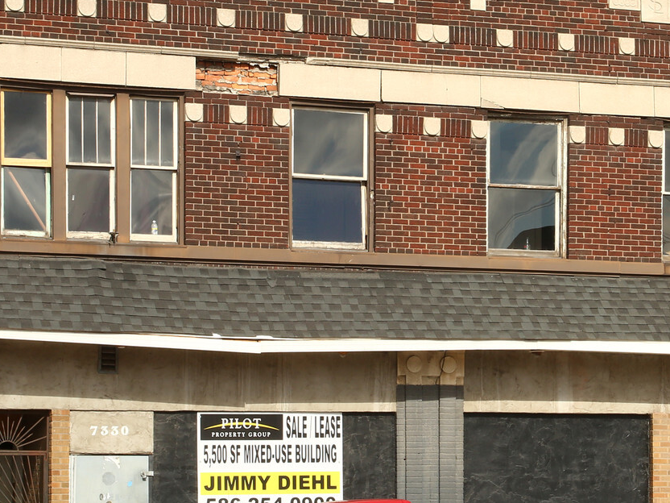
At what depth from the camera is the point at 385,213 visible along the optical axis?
21426 millimetres

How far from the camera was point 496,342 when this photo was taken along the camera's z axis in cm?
2101

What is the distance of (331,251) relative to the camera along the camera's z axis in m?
21.2

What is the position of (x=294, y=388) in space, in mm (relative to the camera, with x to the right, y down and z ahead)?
(-471, 1600, 20921)

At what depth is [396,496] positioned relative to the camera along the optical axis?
21306mm

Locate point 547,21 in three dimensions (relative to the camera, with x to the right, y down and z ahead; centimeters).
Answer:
(267, -288, 2223)

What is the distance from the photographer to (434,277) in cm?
2148

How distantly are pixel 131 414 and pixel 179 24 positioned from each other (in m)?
4.52

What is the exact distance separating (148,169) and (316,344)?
2807 mm

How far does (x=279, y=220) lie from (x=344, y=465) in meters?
2.97

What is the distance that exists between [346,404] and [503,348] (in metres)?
1.97

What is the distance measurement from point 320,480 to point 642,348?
420cm

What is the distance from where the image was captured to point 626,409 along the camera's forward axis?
22.1 metres

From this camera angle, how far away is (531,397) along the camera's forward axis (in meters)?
21.8

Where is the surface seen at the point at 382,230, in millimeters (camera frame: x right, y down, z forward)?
(576, -256, 21416)

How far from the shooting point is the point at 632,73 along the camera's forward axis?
2249 cm

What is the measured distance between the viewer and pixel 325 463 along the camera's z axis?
20988mm

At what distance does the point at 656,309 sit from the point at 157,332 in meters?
6.30
